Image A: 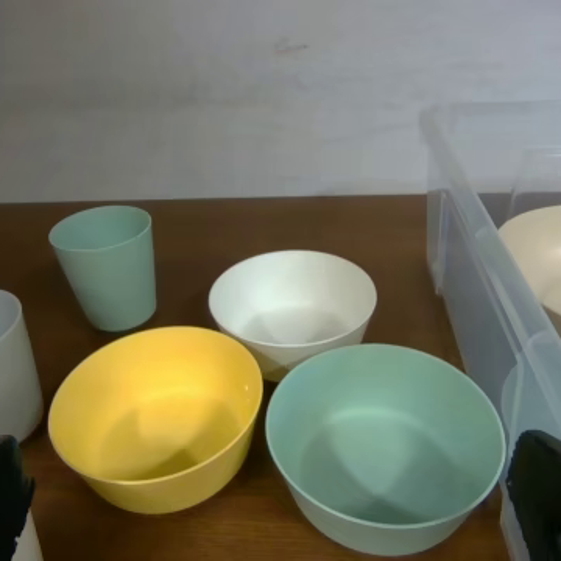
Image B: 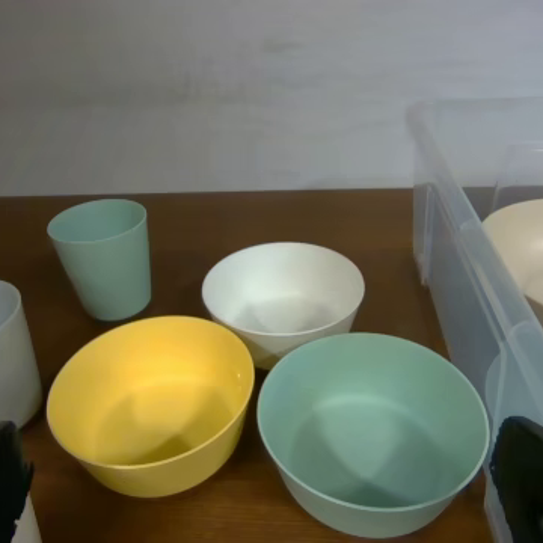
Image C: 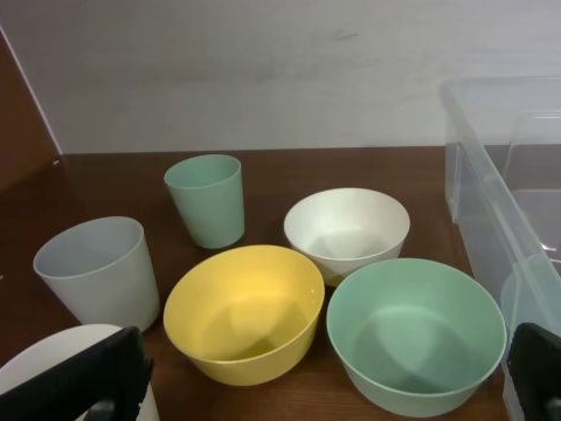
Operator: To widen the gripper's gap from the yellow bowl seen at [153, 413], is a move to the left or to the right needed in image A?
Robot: Right.
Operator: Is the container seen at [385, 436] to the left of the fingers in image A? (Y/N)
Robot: N.
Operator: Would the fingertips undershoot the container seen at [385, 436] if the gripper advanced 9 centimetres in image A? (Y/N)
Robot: Y.
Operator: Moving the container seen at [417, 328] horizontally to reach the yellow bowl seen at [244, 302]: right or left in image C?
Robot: Left.
